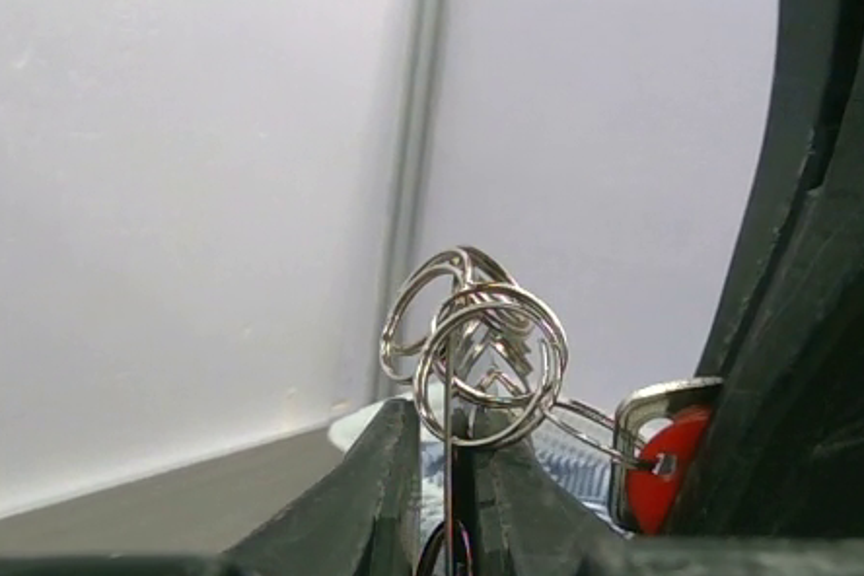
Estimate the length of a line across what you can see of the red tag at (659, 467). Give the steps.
Actual size ~ 1.7 cm
Edge pixels: (635, 520), (687, 408)
Size in the image = sqrt((687 - 635)**2 + (520 - 408)**2) = 123 px
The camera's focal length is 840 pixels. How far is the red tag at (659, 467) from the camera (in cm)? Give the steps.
Depth = focal length * actual size / size in the image = 840 * 1.7 / 123 = 11.6 cm
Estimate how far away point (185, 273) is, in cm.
81.7
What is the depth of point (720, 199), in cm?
75.7
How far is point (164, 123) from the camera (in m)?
0.758
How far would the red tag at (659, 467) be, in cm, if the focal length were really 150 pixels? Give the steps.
Depth = focal length * actual size / size in the image = 150 * 1.7 / 123 = 2.1 cm
